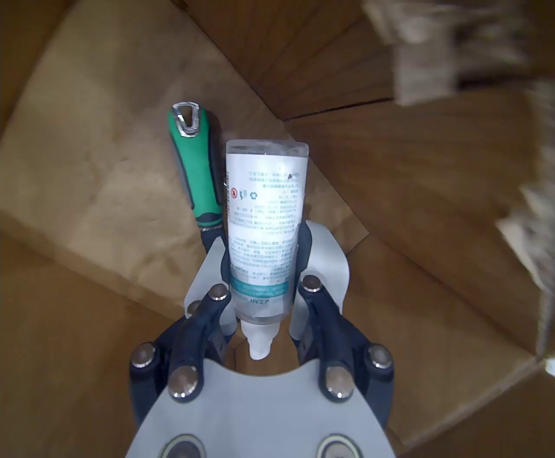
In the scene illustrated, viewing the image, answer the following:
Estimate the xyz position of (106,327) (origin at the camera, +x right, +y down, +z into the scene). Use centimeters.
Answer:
(-15.0, 8.7, 17.8)

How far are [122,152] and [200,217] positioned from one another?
92mm

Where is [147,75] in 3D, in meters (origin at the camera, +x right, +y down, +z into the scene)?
(-0.104, -0.123, 0.159)

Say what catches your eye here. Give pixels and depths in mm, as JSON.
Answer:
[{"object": "white tube", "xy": [264, 204], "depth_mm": 98}]

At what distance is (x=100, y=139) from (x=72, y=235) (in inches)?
3.90

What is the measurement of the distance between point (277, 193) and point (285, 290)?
5.4 cm

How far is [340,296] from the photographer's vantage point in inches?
3.54

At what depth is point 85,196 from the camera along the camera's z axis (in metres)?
0.186

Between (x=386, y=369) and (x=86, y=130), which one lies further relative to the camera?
(x=86, y=130)

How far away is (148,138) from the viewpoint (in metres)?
0.176

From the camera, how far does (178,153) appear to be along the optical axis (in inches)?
6.07

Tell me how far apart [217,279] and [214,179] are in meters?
0.099

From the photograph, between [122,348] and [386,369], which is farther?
[122,348]

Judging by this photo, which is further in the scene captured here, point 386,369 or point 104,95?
point 104,95

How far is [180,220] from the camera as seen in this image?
0.667 ft

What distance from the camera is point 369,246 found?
0.714 ft

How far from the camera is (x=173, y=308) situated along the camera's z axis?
236 millimetres

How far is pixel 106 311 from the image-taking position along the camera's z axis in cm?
18.7
